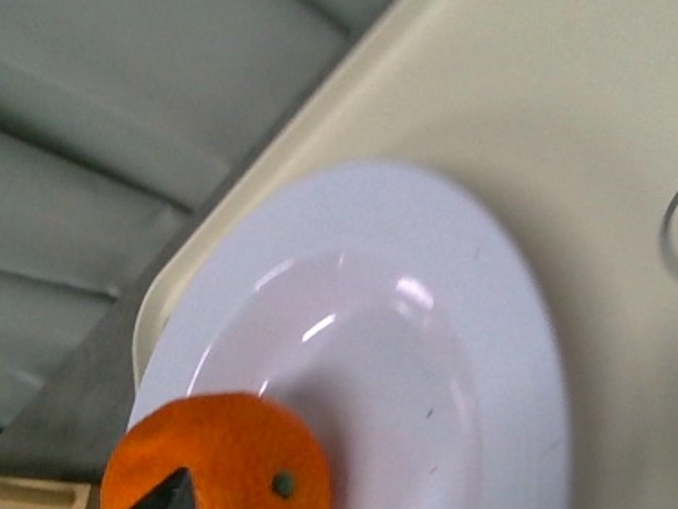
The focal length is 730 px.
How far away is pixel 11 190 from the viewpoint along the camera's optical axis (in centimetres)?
38.8

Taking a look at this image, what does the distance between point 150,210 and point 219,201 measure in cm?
4.7

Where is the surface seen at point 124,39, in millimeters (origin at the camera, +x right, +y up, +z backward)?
(-93, 94, -334)

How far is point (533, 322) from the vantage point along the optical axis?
19.6cm

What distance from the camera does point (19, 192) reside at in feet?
1.28

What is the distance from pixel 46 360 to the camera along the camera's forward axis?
493mm

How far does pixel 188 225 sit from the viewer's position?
431 mm

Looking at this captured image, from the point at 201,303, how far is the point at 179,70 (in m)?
0.11

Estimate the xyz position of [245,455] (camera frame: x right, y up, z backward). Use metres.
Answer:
(-0.029, -0.063, -0.224)

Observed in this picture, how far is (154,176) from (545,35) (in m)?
0.24

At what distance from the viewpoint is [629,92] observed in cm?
21.7

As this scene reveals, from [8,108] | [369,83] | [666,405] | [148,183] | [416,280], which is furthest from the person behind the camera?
[148,183]

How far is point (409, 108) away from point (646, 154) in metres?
0.11

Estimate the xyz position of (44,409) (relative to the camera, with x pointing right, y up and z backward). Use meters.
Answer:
(-0.203, -0.108, -0.504)

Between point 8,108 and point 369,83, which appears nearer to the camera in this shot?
point 369,83

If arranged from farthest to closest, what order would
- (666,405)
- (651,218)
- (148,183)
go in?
(148,183) > (651,218) > (666,405)

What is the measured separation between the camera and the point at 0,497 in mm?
407

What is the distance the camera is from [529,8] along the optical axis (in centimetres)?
26.3

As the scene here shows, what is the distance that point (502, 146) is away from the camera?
251 mm

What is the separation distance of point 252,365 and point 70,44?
0.523 ft

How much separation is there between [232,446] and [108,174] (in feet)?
0.78

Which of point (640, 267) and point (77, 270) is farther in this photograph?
point (77, 270)
